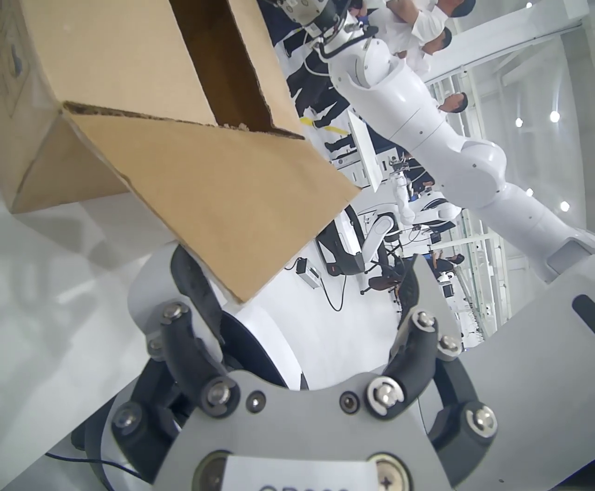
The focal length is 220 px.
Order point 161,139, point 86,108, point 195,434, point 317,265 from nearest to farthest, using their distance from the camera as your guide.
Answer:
point 195,434, point 86,108, point 161,139, point 317,265

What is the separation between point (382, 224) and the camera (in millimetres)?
2035

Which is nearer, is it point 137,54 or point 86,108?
point 86,108

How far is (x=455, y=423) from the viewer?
5.9cm

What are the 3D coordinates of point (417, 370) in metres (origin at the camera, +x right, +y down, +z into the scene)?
(0.034, 0.037, 0.064)

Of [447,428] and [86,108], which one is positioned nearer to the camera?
[447,428]

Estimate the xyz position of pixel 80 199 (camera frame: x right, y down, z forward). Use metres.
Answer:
(-0.226, -0.047, 0.214)

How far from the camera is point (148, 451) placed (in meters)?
0.06

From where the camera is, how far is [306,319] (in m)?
1.73

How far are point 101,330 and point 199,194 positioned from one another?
0.20m

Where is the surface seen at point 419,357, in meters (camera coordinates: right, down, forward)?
(0.037, 0.035, 0.068)

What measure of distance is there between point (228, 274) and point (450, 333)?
91 millimetres

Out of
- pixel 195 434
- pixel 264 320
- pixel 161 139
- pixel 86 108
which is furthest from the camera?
pixel 264 320

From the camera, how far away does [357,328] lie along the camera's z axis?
2.50 metres

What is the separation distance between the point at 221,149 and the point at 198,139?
16 mm

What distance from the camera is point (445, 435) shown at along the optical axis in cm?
5.9

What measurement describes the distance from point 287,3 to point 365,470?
483 mm

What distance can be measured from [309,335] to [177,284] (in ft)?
5.83

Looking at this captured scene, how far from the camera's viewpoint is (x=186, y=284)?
0.299 feet

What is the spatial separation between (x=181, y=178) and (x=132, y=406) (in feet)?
0.33

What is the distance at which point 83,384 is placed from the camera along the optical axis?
0.612 ft

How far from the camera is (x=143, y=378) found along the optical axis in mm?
74

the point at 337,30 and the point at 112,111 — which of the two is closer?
the point at 112,111
